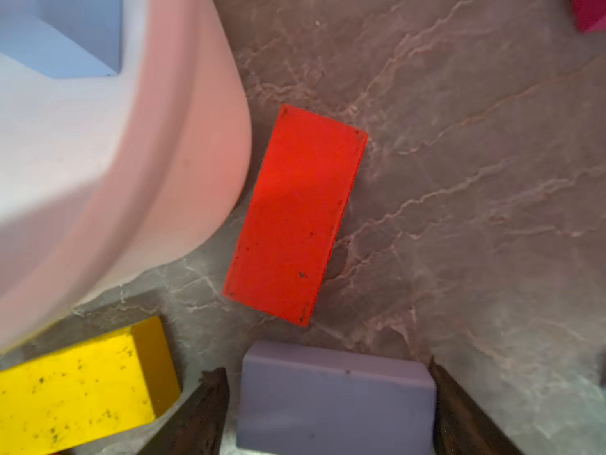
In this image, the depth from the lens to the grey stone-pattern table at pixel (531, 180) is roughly 8.9 centimeters.
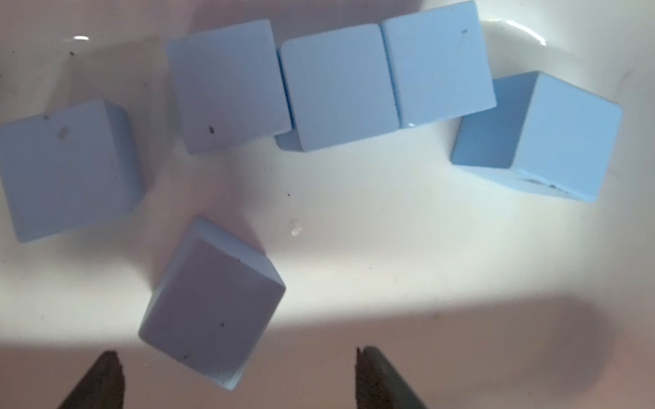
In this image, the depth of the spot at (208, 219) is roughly 13.4 centimeters.
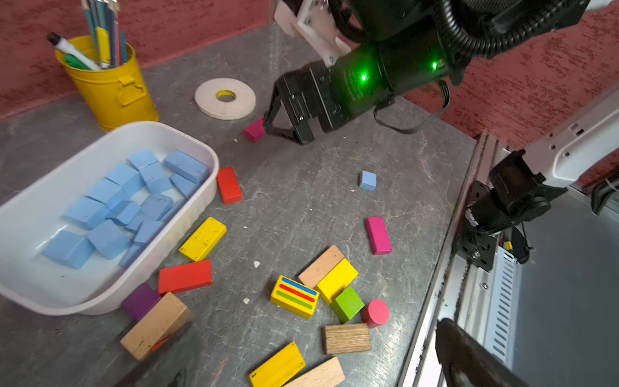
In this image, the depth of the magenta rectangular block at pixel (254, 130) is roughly 47.9 centimeters.
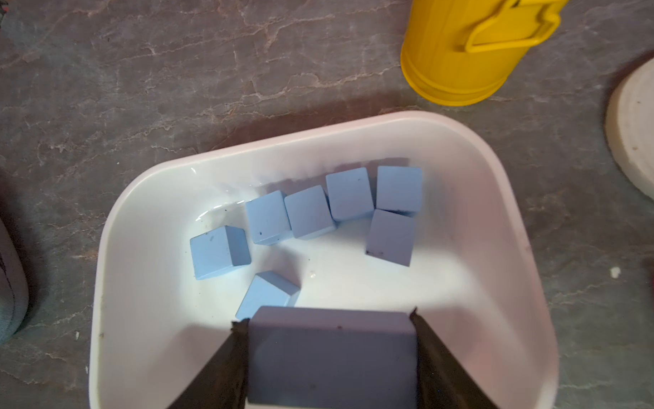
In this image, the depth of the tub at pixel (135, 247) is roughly 17.0 centimeters.
